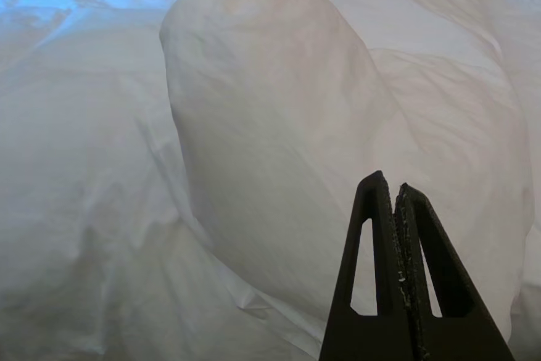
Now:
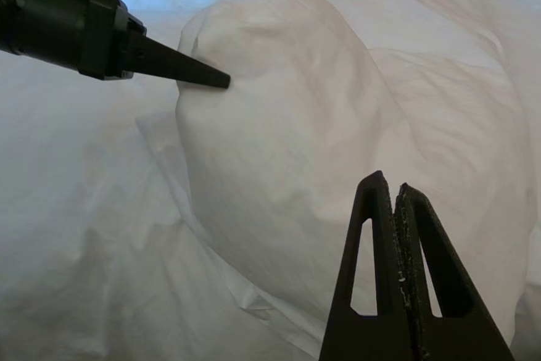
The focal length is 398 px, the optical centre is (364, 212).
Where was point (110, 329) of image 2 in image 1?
[108, 328]
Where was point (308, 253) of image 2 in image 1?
[306, 253]
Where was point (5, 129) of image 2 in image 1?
[3, 128]
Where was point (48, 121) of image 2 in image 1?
[47, 120]
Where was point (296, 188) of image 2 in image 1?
[295, 187]
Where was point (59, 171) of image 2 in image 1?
[58, 170]
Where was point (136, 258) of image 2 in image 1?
[134, 257]
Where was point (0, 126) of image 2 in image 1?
out of view
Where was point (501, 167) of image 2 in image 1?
[499, 168]
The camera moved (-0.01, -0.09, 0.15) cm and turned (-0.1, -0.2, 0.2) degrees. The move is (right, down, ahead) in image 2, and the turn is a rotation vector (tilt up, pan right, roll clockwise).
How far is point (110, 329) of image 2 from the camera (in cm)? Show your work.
Match in image 1: (108, 328)
Lens distortion: small
With the camera's turn undone = (108, 328) rotated by (0.1, 0.2, -0.2) degrees = (110, 328)
Disparity in y = 328 - 329 = -1 px, too small to triangulate
Depth by eye ≈ 46.5 cm
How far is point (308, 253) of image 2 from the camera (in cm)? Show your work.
Match in image 1: (306, 253)
Lens distortion: small
With the camera's turn undone = (306, 253) rotated by (0.1, 0.2, -0.2) degrees = (308, 252)
Disparity in y = 252 - 253 = -1 px, too small to triangulate
Depth by eye ≈ 31.3 cm
